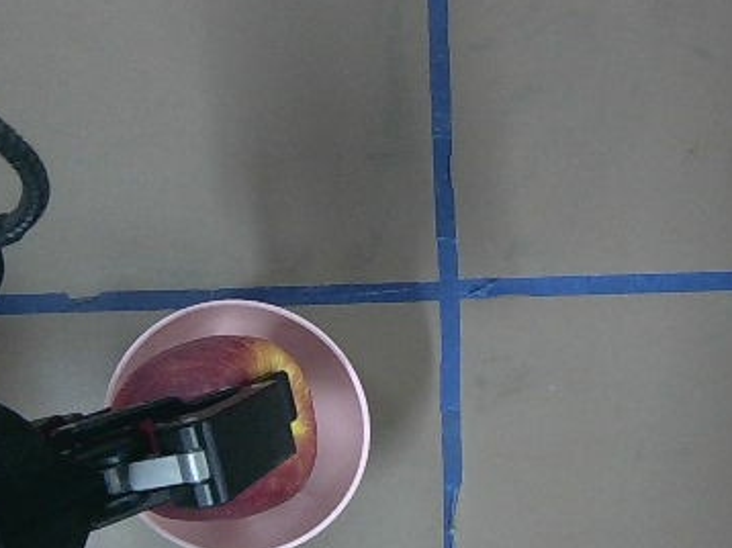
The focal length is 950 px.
(1) depth from camera for the spot at (113, 31)
(Unit: centimetres)
Solution: 47.6 cm
(2) Determine whether the spot at (3, 338) is located at a distance greater than 80 cm from the camera. Yes or no?
Solution: No
(3) how far away is the spot at (3, 338) from the bowl near (338, 426)
(Unit: centimetres)
Solution: 17.7 cm
